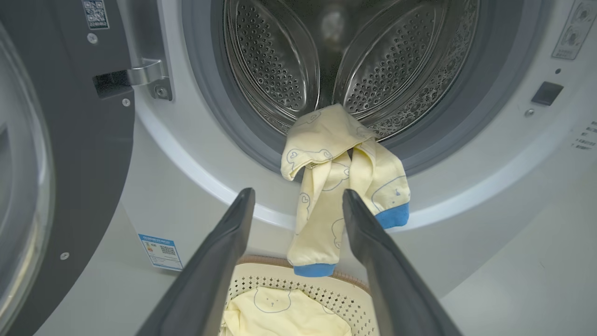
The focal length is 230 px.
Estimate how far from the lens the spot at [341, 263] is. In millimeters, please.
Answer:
The spot at [341, 263] sits about 387 mm away.
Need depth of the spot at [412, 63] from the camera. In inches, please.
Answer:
About 21.3 in from the camera.
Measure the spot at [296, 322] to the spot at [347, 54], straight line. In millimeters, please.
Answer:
Roughly 590 mm.
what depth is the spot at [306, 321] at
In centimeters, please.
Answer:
The camera is 41.9 cm from the spot at [306, 321].
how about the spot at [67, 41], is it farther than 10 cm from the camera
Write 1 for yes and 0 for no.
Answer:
1
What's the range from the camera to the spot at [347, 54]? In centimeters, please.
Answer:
54.3 cm or so.
